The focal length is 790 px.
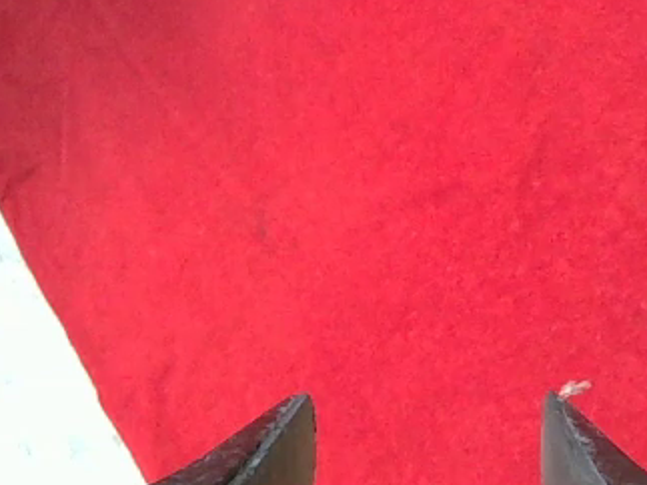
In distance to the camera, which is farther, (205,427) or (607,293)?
(205,427)

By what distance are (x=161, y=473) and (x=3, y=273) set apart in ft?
0.506

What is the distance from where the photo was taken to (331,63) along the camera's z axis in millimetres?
364

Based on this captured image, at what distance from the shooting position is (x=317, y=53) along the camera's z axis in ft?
1.211

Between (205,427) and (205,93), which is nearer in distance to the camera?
(205,427)

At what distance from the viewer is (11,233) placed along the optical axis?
1.486 feet

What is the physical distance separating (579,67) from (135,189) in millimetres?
223

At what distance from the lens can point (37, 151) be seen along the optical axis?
453 millimetres

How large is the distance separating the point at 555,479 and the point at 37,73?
1.367 feet

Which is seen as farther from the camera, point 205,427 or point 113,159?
point 113,159

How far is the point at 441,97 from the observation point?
331 mm

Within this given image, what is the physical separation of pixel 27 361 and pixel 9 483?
6.2 centimetres

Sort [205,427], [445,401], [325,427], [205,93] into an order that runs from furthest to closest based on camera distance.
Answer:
[205,93] > [205,427] > [325,427] > [445,401]

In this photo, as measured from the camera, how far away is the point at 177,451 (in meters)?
0.364

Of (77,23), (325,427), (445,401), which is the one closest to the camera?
(445,401)

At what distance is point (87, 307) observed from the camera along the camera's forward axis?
41.1 cm

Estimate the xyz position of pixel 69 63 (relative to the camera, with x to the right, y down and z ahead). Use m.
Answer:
(-0.132, -0.094, 0.454)

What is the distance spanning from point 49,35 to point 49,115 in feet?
0.153

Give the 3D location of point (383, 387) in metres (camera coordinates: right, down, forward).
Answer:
(0.024, 0.059, 0.317)

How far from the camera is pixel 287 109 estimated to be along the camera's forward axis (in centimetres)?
37.1

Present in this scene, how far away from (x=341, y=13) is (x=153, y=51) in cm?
10.8

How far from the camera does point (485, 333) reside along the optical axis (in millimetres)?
299

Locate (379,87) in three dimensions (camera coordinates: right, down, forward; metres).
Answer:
(0.025, -0.066, 0.348)
